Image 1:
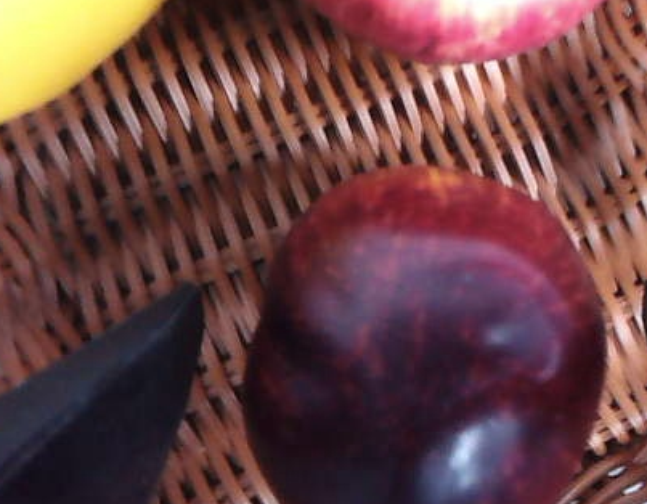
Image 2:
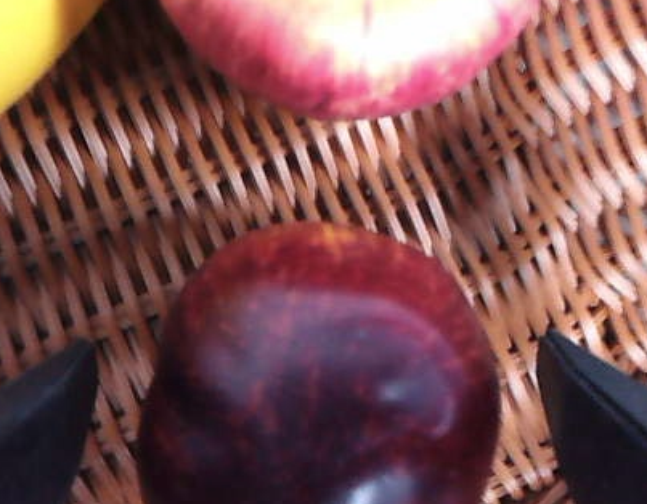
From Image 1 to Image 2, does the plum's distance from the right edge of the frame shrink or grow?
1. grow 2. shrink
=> 1.
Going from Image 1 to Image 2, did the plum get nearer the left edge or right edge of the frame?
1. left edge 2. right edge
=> 1.
